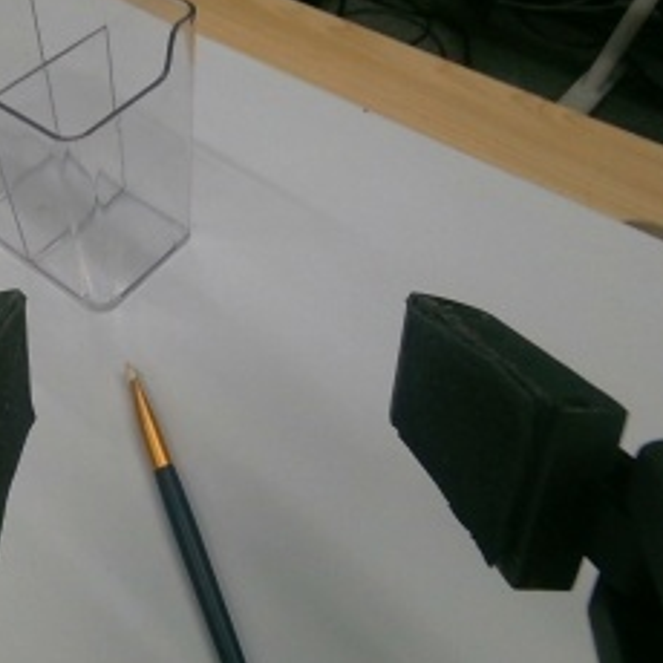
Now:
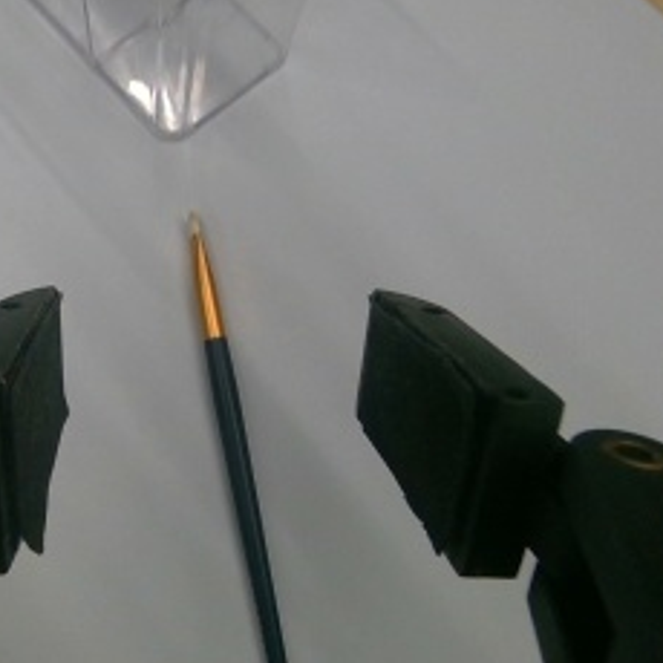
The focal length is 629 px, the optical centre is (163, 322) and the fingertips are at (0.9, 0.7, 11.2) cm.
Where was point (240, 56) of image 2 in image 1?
[151, 238]
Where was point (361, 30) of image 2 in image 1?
[249, 205]
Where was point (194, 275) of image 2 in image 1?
[136, 414]
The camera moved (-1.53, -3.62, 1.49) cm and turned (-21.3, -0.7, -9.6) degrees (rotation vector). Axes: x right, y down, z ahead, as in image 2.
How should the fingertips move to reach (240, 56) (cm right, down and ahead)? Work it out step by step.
Match in image 1: (151, 238)
Lens distortion: small
Corrected for the turn = (151, 238) rotated by (21.3, 0.7, 9.6) degrees = (195, -24)
Parallax in y = -24 - 56 = -80 px
Pixels from centre = -24 - 322 = -346 px
Depth = (focal length × move down - pixels from centre × move ahead) / parallax = (629 × (-3.62) - (-346) × 1.49) / (-80) = (-2276.98 - (-515.54)) / (-80) = -1761.44 / (-80) = 22.0 cm
Right of the camera = (x - centre x) × depth / focal length = (240 - 163) × 22.0 / 629 = 2.7 cm
Down from the camera = (y - centre y) × depth / focal length = (56 - 322) × 22.0 / 629 = -9.3 cm
Offset = (right, down, depth) - fingertips = (2.7, -9.3, 22.0) - (0.9, 0.7, 11.2) = (1.8, -10.0, 10.8) cm
Between the fingers? no
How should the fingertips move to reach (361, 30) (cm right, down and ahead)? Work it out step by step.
Match in image 1: (249, 205)
Lens distortion: small
Corrected for the turn = (249, 205) rotated by (21.3, 0.7, 9.6) degrees = (313, -47)
Parallax in y = -47 - 30 = -77 px
Pixels from centre = -47 - 322 = -369 px
Depth = (focal length × move down - pixels from centre × move ahead) / parallax = (629 × (-3.62) - (-369) × 1.49) / (-77) = (-2276.98 - (-549.81)) / (-77) = -1727.17 / (-77) = 22.4 cm
Right of the camera = (x - centre x) × depth / focal length = (361 - 163) × 22.4 / 629 = 7.1 cm
Down from the camera = (y - centre y) × depth / focal length = (30 - 322) × 22.4 / 629 = -10.4 cm
Offset = (right, down, depth) - fingertips = (7.1, -10.4, 22.4) - (0.9, 0.7, 11.2) = (6.2, -11.1, 11.2) cm
Between the fingers? no
